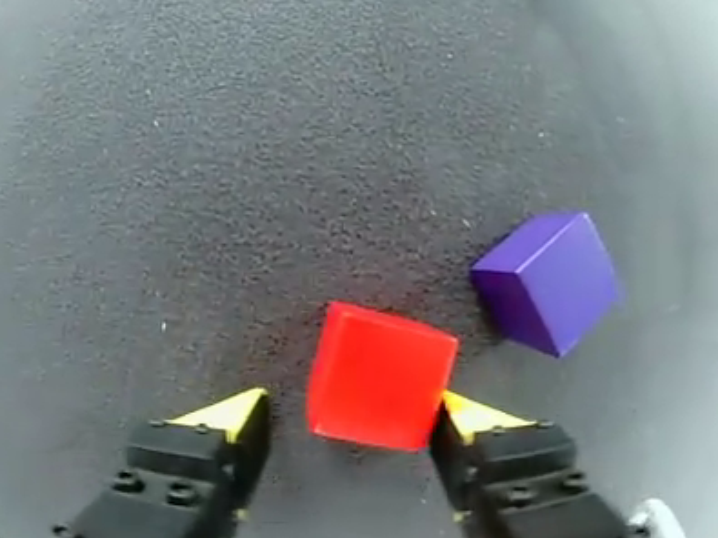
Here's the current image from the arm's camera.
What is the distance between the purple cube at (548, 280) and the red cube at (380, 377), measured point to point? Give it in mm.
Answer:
Roughly 51 millimetres.
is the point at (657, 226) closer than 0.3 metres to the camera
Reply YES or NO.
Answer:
YES.
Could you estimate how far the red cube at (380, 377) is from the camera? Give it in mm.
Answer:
Roughly 92 millimetres.
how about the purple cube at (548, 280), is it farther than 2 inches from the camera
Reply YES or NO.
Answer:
YES.
